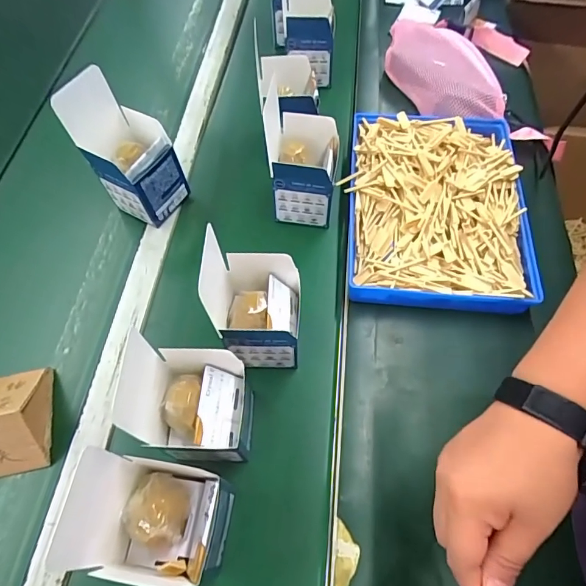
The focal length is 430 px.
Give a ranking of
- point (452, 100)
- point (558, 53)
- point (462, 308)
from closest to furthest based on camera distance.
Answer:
point (462, 308) < point (452, 100) < point (558, 53)

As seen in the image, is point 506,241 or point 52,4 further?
point 52,4

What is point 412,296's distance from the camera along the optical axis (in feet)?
1.724

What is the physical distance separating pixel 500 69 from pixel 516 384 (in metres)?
0.701

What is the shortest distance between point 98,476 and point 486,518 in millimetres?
289

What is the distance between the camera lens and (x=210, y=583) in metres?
0.406

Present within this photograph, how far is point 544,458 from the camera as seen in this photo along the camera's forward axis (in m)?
0.290

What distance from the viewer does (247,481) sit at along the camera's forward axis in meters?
0.457

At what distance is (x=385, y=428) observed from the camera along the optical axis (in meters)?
0.484

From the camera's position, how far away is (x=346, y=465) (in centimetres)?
46.8

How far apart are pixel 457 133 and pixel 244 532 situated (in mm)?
587

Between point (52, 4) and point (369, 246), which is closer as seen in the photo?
point (369, 246)

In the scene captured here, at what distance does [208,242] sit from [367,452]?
28.4 centimetres

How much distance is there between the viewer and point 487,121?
0.664 m

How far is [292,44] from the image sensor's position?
0.712 meters

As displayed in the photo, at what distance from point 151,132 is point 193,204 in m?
0.135

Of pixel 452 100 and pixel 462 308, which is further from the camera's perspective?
pixel 452 100

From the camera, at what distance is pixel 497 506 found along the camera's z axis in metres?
0.287

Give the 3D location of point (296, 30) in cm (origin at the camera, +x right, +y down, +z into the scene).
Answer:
(0.6, -42.4, 69.0)

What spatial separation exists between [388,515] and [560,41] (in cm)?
112.6

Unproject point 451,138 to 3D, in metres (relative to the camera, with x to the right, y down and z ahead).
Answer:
(0.228, -0.223, 0.618)

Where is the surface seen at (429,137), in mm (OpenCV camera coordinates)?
(201, -230, 633)

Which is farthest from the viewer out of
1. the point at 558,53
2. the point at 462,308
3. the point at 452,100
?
the point at 558,53
